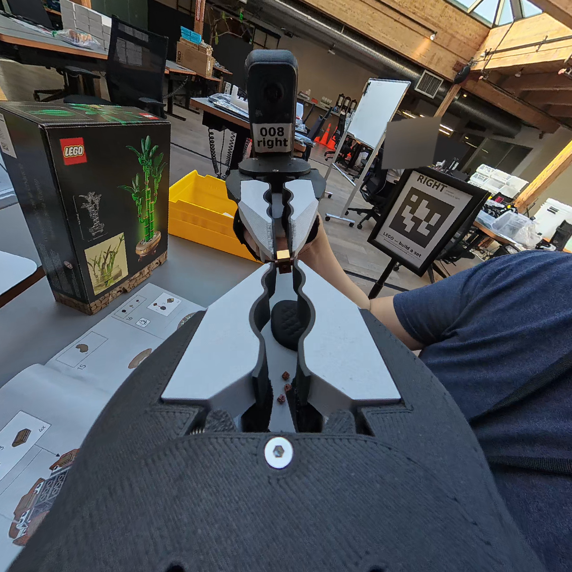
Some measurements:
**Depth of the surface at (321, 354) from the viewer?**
roughly 7.7 cm

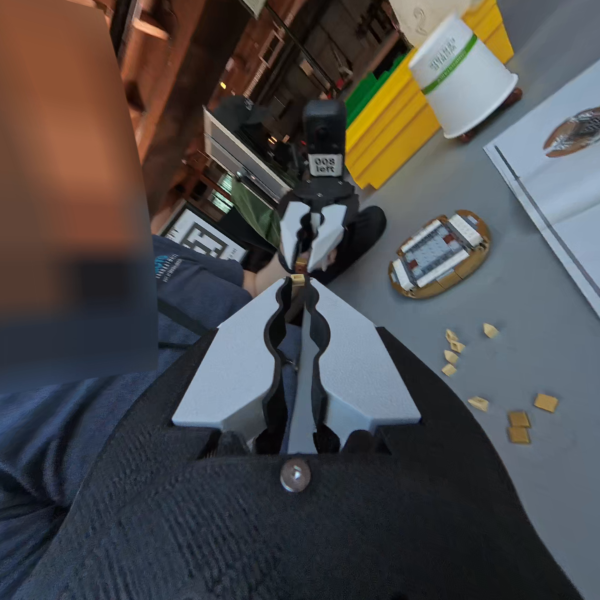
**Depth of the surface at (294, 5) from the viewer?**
roughly 467.2 cm

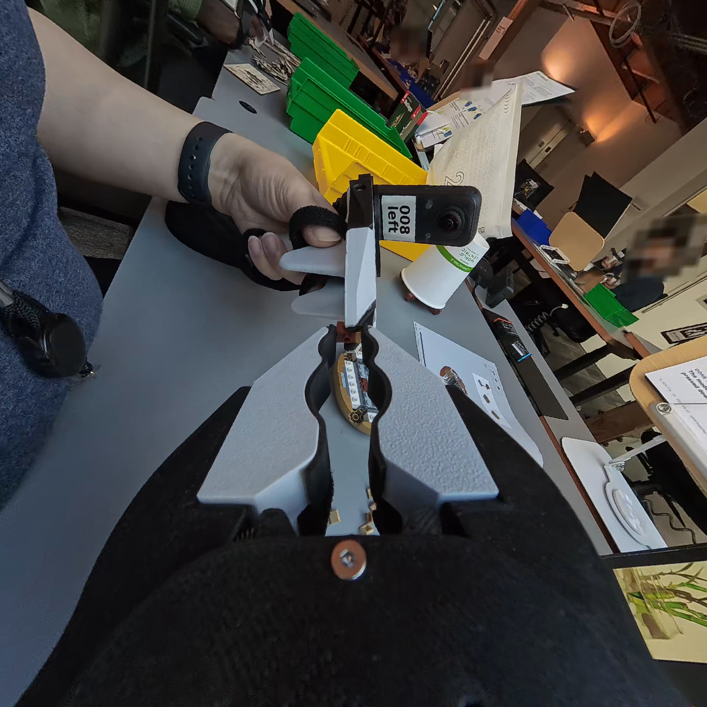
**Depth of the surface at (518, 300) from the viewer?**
roughly 226.9 cm

